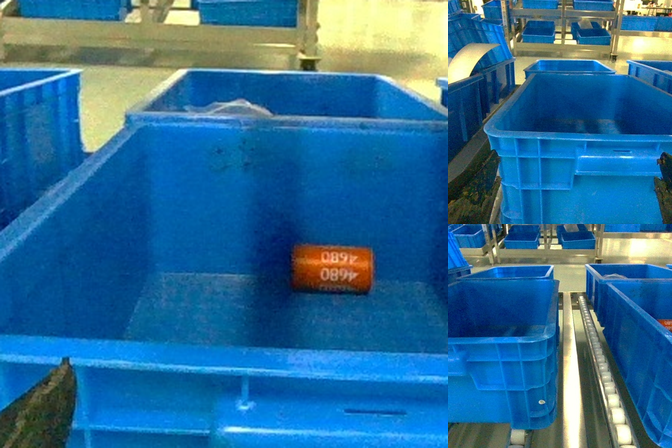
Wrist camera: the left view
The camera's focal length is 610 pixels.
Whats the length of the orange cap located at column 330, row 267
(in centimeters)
7.7 cm.
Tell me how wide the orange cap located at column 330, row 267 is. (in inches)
1.8 in.
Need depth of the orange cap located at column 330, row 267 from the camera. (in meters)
0.577 m.
